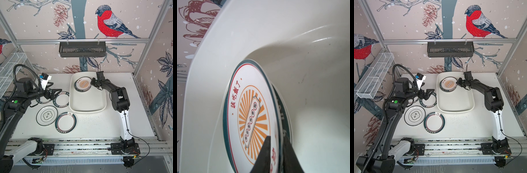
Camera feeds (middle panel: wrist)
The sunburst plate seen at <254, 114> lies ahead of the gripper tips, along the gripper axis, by 5.6cm.
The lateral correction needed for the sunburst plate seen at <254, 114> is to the left.
